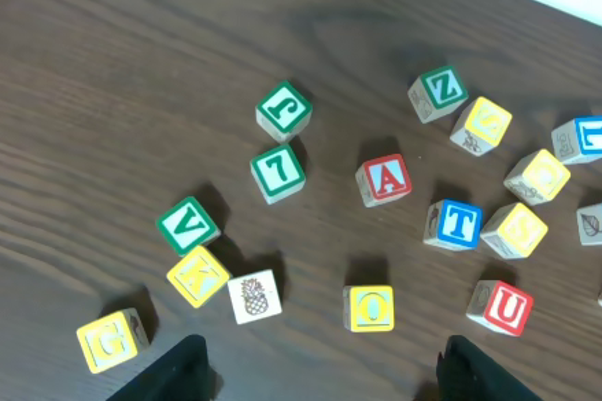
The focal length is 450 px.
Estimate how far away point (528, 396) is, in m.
0.068
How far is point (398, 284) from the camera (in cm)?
33.7
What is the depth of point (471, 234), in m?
0.319
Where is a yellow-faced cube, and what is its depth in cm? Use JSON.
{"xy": [368, 300], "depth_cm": 30.3}
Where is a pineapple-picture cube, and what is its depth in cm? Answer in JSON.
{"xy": [255, 300], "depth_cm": 29.3}
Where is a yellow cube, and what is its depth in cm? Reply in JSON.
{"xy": [198, 276], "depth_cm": 29.2}
